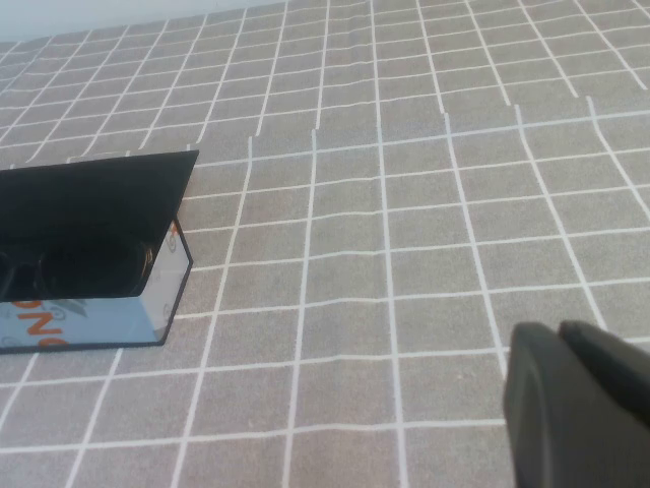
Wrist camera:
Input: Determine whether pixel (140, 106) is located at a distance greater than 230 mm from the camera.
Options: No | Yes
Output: Yes
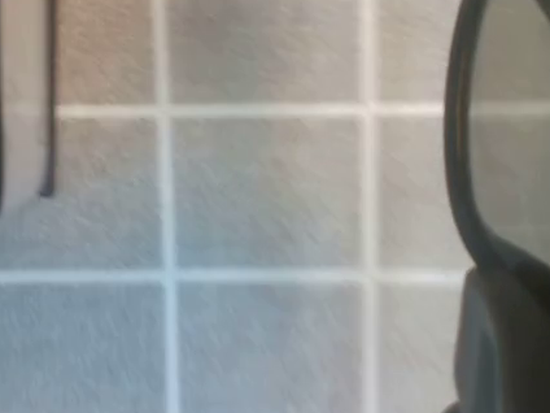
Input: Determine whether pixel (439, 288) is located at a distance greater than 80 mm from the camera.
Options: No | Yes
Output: Yes
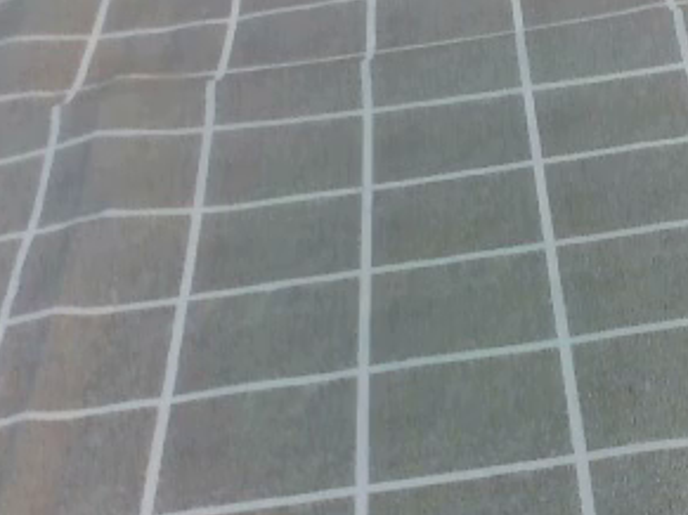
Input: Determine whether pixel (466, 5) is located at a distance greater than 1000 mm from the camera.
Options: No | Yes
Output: No
